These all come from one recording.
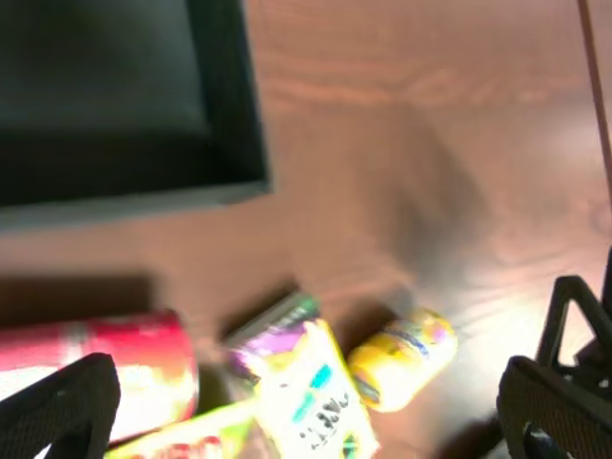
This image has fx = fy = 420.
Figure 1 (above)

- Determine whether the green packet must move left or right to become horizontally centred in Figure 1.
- right
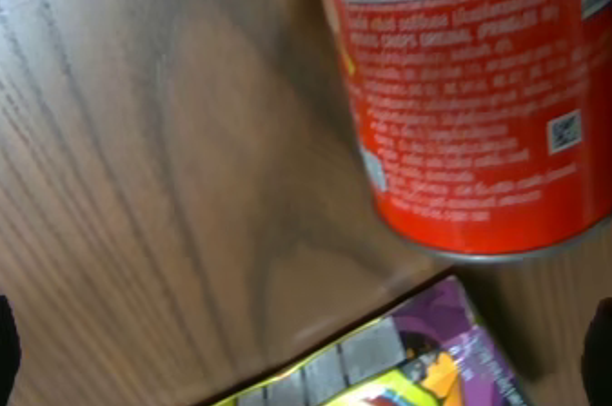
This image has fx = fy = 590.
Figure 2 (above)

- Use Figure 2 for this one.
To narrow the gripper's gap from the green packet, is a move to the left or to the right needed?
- right
